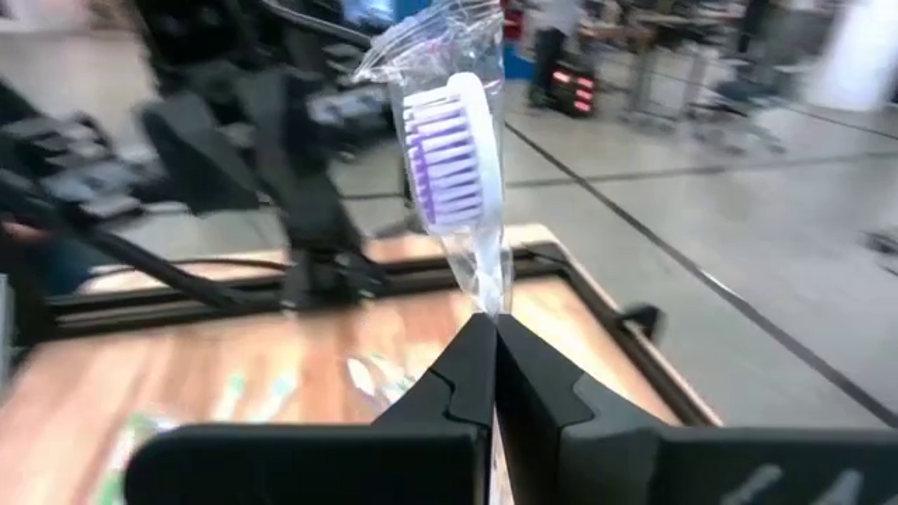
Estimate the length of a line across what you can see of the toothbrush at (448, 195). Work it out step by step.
Physical size ~ 2.0 cm
Endpoints: (416, 200), (501, 189)
Size in the image = sqrt((501 - 416)**2 + (200 - 189)**2) = 86 px
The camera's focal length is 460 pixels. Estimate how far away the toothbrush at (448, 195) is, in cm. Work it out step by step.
Distance = focal length * physical size / size in the image = 460 * 2.0 / 86 = 10.7 cm
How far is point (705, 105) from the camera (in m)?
4.48
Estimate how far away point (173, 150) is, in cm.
21.1
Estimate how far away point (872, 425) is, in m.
1.55
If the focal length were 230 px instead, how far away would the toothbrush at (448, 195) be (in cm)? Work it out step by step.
Distance = focal length * physical size / size in the image = 230 * 2.0 / 86 = 5.3 cm
